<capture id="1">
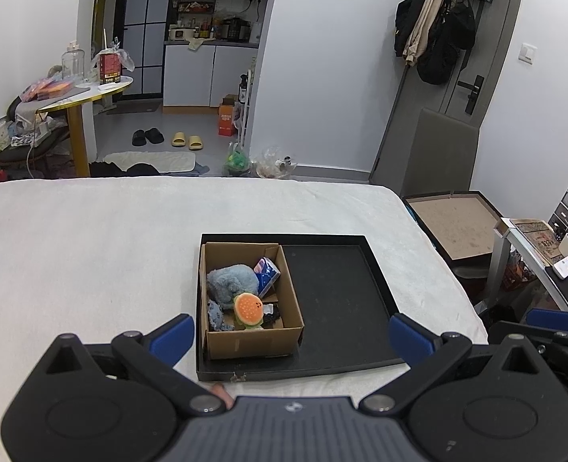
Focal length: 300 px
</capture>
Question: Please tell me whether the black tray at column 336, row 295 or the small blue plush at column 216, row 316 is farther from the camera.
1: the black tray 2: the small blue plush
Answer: 1

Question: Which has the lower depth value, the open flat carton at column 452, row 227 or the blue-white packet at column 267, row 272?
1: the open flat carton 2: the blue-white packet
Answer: 2

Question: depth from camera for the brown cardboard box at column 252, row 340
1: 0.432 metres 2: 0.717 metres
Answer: 1

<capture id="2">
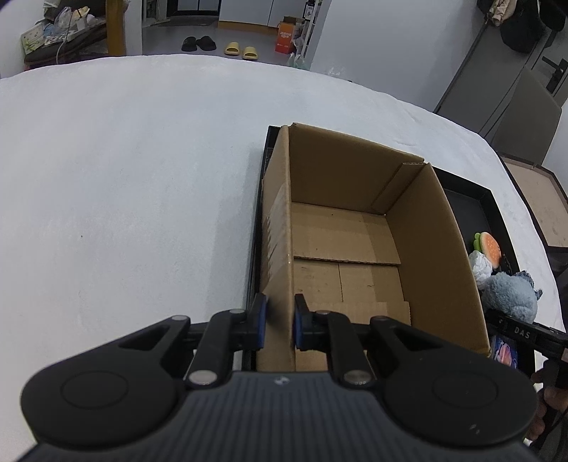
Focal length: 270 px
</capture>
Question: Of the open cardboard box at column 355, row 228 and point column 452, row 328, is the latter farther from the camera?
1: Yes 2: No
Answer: 2

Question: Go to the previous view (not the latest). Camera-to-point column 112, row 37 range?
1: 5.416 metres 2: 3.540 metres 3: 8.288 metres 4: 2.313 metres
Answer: 4

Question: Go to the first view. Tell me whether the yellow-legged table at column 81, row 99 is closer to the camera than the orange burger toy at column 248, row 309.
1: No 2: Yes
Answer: 1

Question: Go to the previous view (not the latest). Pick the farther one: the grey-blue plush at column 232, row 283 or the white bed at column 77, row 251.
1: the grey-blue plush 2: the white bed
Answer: 2

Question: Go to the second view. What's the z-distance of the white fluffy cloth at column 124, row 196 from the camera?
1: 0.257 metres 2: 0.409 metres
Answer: 1

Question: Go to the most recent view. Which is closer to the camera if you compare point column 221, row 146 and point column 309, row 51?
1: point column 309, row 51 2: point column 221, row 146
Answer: 2

